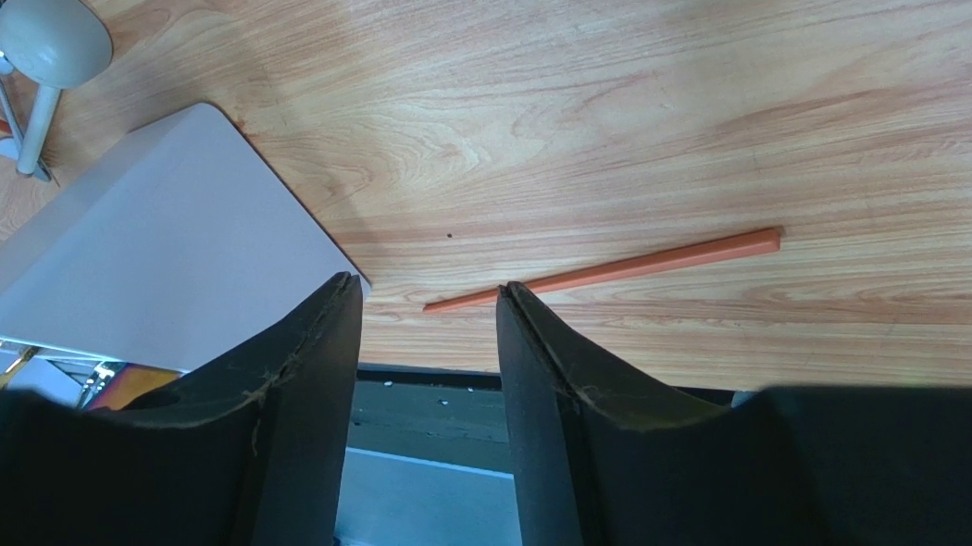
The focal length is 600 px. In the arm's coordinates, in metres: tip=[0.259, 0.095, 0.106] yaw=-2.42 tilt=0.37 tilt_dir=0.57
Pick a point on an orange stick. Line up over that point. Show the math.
Orange stick: at (753, 243)
Spot straight below the gripper: (526, 75)
Error right in the image: about 0.092 m
Error up in the image: about -0.049 m
Image right, in the arm's axes = (cos(yaw), sin(yaw)) = (cos(-2.42), sin(-2.42)) = (-0.751, -0.661)
Image up, in the arm's axes = (-sin(yaw), cos(yaw)) = (0.661, -0.751)
Move = error right * image right + error up * image up = 0.092 * (-0.751, -0.661) + (-0.049) * (0.661, -0.751) = (-0.101, -0.024) m
Target = tip + move = (0.259, 0.095) + (-0.101, -0.024) = (0.158, 0.071) m
Distance to move = sqrt((-0.101)^2 + (-0.024)^2) = 0.104 m
Lined up to begin with (within 0.02 m)? 0.104 >= 0.02, so no
